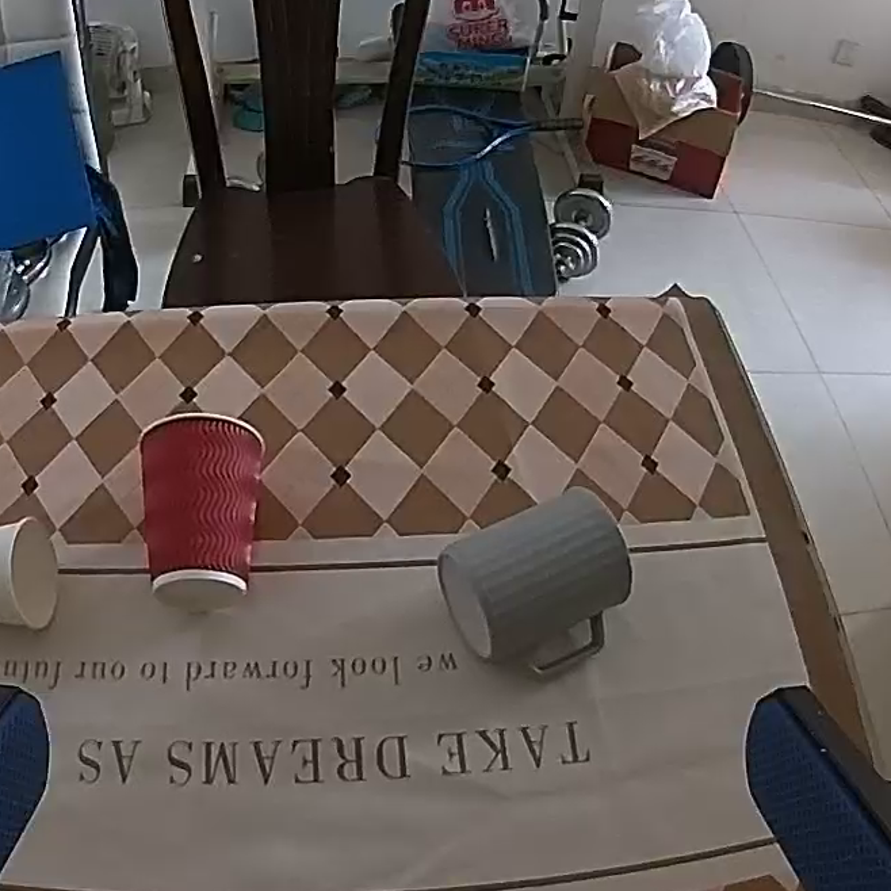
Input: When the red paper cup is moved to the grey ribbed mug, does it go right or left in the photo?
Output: right
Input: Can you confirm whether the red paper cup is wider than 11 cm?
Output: No.
